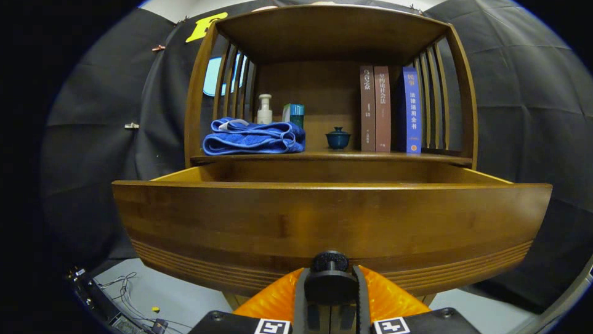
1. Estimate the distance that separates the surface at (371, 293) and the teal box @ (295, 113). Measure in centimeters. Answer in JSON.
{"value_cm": 50.5}
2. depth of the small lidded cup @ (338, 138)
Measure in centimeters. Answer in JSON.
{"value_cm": 52.5}
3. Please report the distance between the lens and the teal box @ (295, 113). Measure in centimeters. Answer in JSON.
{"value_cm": 52.6}
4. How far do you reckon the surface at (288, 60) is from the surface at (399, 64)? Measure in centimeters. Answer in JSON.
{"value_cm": 38.2}
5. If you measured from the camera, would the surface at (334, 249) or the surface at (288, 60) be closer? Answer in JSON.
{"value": "surface at (334, 249)"}
